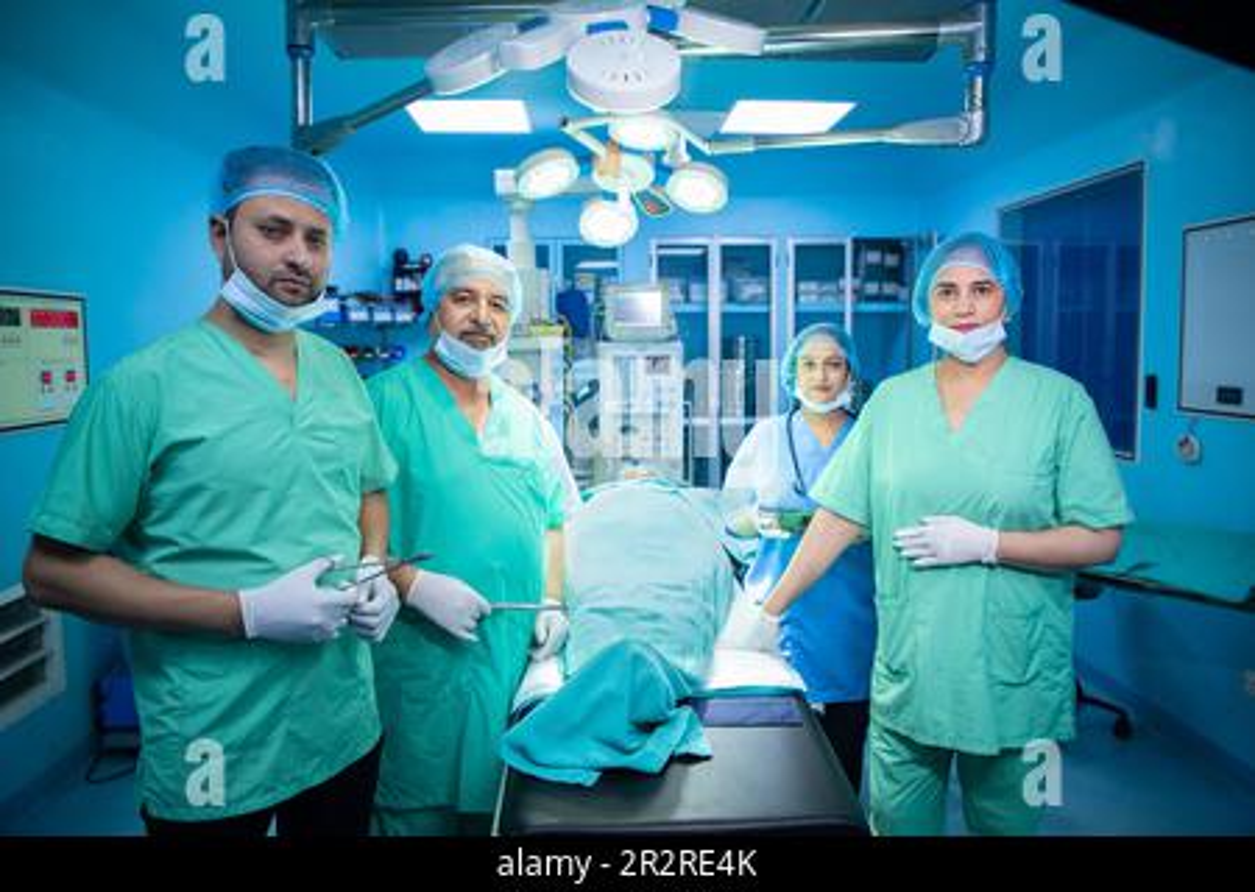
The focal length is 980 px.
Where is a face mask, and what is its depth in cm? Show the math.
Location: (263, 302)
Opposite edges: (227, 280), (305, 321)
Size in the image = sqrt((305 - 227)**2 + (321 - 280)**2) = 88 px
True size ~ 14.0 cm
Depth = focal length * true size / size in the image = 980 * 14.0 / 88 = 155.9 cm
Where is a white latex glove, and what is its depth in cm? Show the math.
Location: (297, 606)
Opposite edges: (241, 614), (355, 595)
Size in the image = sqrt((355 - 241)**2 + (614 - 595)**2) = 116 px
True size ~ 17.5 cm
Depth = focal length * true size / size in the image = 980 * 17.5 / 116 = 147.8 cm
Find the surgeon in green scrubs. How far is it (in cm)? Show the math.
Location: (235, 533)
Opposite edges: (235, 834), (241, 149)
Size in the image = sqrt((241 - 235)**2 + (834 - 149)**2) = 685 px
True size ~ 105.6 cm
Depth = focal length * true size / size in the image = 980 * 105.6 / 685 = 151.1 cm
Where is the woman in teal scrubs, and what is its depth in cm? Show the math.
Location: (969, 553)
Opposite edges: (941, 832), (980, 235)
Size in the image = sqrt((980 - 941)**2 + (832 - 235)**2) = 598 px
True size ~ 111.2 cm
Depth = focal length * true size / size in the image = 980 * 111.2 / 598 = 182.2 cm
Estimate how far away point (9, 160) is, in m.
2.453
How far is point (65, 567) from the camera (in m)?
1.427
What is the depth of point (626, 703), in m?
1.680
